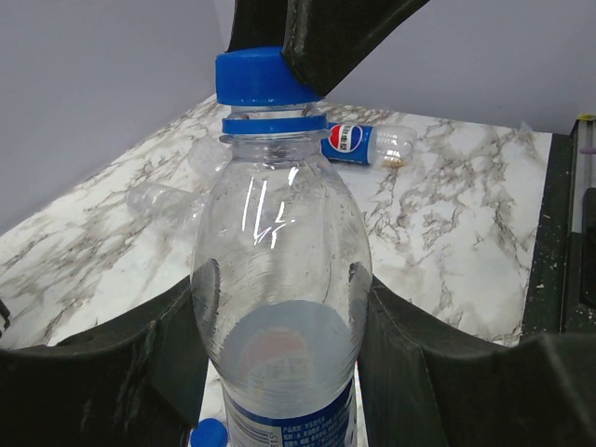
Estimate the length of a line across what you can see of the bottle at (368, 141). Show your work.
True size ≈ 5.7 cm
Edges: (368, 164), (369, 126)
Size in the image = √((369 − 368)² + (164 − 126)²) = 38 px
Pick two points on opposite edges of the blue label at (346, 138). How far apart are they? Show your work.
True size ≈ 5.3 cm
Edges: (344, 160), (348, 125)
Size in the image = √((348 − 344)² + (160 − 125)²) = 35 px
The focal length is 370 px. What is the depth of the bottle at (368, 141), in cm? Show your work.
Distance from the camera = focal length × true size / size in the image = 370 × 5.7 / 38 = 55.5 cm
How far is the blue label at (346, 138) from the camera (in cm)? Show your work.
Distance from the camera = focal length × true size / size in the image = 370 × 5.3 / 35 = 56.0 cm
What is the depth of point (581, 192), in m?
0.489
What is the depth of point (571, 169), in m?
0.532
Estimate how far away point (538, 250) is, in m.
0.433
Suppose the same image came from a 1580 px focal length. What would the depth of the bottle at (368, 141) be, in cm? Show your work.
Distance from the camera = focal length × true size / size in the image = 1580 × 5.7 / 38 = 237.0 cm
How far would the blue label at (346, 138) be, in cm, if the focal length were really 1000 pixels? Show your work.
Distance from the camera = focal length × true size / size in the image = 1000 × 5.3 / 35 = 151.4 cm
